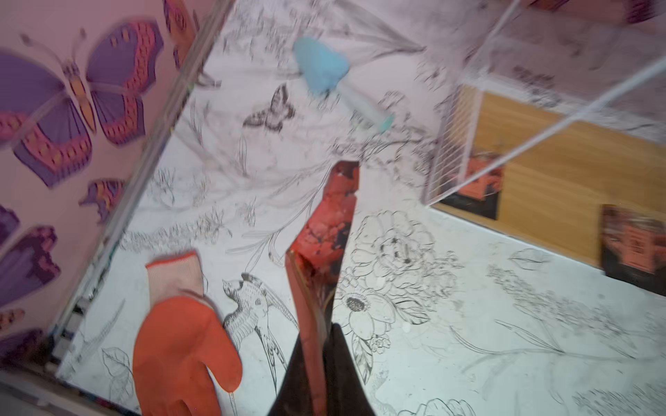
[request] Depth to the surface at column 159, row 318, please. Measure in centimeters. Leave out the unit.
[reply] 28.8
[request] Looking at this photo, what's the depth of the surface at column 419, row 179, in centimeters? Leave out the unit.
[reply] 33.9
[request] Compared to the surface at column 471, row 289, how much farther from the lens is the surface at column 556, row 56, in centimeters? Leave out the unit.
[reply] 8.7
[request] Which has the lower depth value, the surface at column 290, row 37 or the surface at column 94, row 81?
[reply] surface at column 94, row 81
